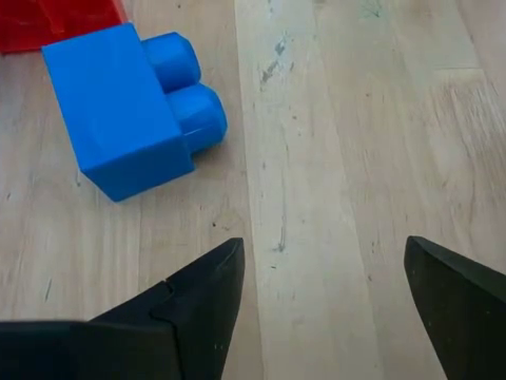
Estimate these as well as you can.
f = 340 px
To slide the red block at (20, 24) until it touches the blue block at (144, 116), which way, left or right, must the red block at (20, 24) be pushed as seen in the image?

Right

Should a centred tool travel away from or towards the right side of the frame to grab the blue block at (144, 116)?

Away from

